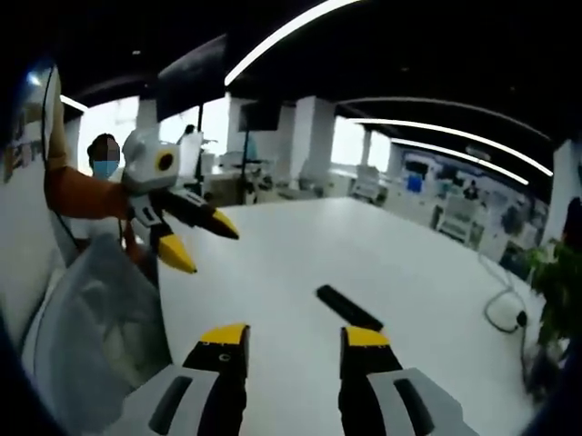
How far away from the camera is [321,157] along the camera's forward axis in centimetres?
422.7

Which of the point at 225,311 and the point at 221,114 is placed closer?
the point at 225,311

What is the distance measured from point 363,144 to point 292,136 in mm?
2041

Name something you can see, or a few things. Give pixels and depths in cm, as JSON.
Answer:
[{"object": "remote control", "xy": [349, 307], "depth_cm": 33.2}]

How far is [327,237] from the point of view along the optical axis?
63.7cm

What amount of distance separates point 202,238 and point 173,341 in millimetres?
362

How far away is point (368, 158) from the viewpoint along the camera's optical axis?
492.6cm

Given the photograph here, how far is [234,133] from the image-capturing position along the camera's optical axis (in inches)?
139.83

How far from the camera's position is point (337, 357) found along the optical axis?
0.781 feet

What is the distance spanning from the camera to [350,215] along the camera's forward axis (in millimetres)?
900

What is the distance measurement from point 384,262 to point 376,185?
2759 mm

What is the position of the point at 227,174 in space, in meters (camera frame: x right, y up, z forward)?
(-0.758, 0.684, 2.109)

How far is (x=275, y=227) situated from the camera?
2.194ft

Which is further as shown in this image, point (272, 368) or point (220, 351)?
point (272, 368)

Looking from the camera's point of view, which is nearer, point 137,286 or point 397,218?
point 137,286

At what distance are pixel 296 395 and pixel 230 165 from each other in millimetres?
2766

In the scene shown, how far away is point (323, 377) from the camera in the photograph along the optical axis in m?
0.21

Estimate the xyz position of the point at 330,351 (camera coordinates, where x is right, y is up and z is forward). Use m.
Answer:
(0.058, -0.180, 0.249)
